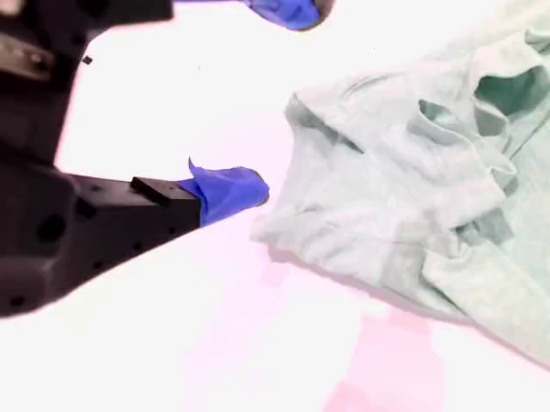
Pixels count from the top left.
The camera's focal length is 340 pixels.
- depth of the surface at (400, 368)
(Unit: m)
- 0.128 m
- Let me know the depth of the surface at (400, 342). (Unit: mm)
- 130 mm
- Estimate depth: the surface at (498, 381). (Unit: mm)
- 109 mm
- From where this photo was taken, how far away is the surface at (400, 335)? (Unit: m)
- 0.131 m
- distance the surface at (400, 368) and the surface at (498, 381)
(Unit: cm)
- 3.2 cm
